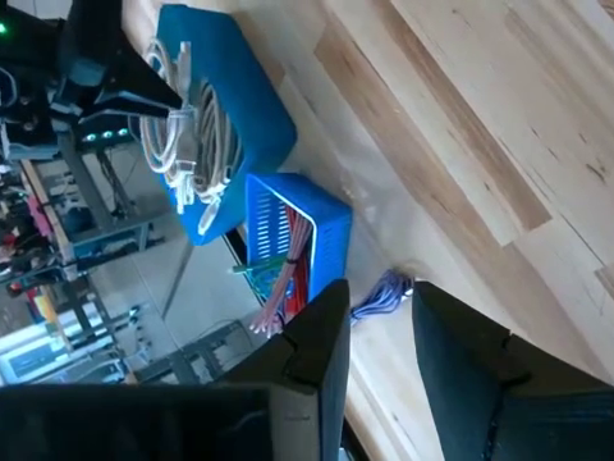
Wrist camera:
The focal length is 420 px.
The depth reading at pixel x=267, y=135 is 40 cm.
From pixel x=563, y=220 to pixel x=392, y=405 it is 29 cm.
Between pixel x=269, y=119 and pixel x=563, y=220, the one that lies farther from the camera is pixel x=269, y=119.
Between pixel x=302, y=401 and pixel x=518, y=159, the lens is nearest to pixel x=302, y=401.
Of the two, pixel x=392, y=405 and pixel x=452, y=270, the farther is pixel x=392, y=405.
